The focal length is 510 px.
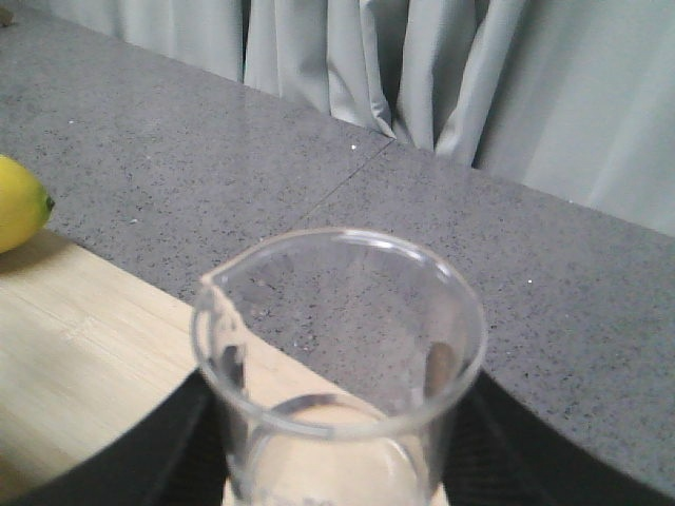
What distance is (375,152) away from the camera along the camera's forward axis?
20.46 inches

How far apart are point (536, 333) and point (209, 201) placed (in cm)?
26.1

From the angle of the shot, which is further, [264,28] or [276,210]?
[264,28]

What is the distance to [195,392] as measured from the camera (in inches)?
3.19

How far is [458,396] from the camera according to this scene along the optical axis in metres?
0.081

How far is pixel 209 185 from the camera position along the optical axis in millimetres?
432

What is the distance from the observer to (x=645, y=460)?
0.276 meters

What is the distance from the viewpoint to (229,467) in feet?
0.290

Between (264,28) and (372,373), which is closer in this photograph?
(372,373)

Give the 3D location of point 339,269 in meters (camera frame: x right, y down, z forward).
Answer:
(-0.001, 0.006, 0.110)

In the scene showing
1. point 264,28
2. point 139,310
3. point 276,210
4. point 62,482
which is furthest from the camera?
point 264,28

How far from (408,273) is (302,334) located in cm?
2.9

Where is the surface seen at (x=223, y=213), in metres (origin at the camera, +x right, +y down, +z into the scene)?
(-0.092, -0.022, 0.402)

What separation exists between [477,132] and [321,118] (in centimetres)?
16.9

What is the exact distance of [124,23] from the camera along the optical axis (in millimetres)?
661

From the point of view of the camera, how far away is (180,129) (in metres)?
0.502

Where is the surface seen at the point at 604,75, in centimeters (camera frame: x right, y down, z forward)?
(22.7, -14.4, 44.9)

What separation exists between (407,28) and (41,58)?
16.29 inches

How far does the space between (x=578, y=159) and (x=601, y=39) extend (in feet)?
0.347

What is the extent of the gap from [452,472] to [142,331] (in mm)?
228

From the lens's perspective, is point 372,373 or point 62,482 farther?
point 372,373

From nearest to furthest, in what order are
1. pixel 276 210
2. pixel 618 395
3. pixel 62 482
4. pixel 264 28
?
1. pixel 62 482
2. pixel 618 395
3. pixel 276 210
4. pixel 264 28

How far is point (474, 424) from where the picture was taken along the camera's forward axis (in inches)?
3.11
